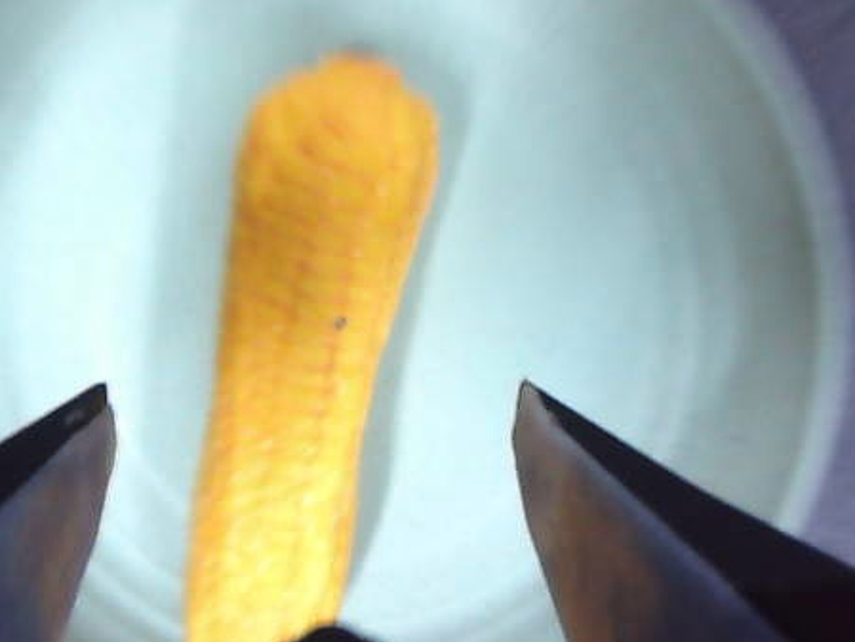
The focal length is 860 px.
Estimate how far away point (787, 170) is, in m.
0.17
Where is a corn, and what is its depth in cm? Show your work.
Location: (338, 157)
Edges: (217, 362), (369, 396)
Size in the image = √((369 − 217)² + (396 − 362)²) = 156 px
Physical size ≈ 2.9 cm
Depth = focal length × physical size ÷ size in the image = 860 × 2.9 ÷ 156 = 16.0 cm
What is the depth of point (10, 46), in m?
0.17
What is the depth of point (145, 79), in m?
0.18
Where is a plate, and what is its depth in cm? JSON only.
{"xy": [635, 240], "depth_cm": 19.3}
